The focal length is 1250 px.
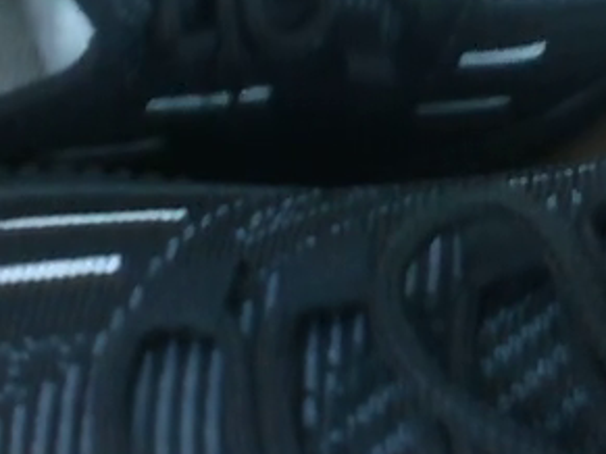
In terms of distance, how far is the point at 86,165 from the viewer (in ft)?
0.706

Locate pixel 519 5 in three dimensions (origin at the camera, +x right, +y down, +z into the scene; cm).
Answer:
(4.3, -4.4, 24.8)

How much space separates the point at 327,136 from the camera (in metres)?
0.240

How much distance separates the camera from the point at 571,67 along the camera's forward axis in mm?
267

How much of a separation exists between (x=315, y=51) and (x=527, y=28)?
5.6 centimetres

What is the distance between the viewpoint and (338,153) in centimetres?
24.7

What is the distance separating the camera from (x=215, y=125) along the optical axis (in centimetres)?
22.1

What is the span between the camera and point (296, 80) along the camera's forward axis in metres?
0.221

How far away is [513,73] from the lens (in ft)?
0.839

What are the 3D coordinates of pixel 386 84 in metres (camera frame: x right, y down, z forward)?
(0.016, -0.027, 0.235)

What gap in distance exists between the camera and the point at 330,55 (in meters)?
0.221

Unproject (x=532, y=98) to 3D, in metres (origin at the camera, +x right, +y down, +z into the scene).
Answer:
(0.049, -0.027, 0.266)

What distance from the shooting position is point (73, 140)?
0.207 m

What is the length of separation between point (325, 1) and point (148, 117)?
3.6cm

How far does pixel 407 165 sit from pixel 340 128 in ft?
0.093

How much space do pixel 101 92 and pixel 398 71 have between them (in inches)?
2.46
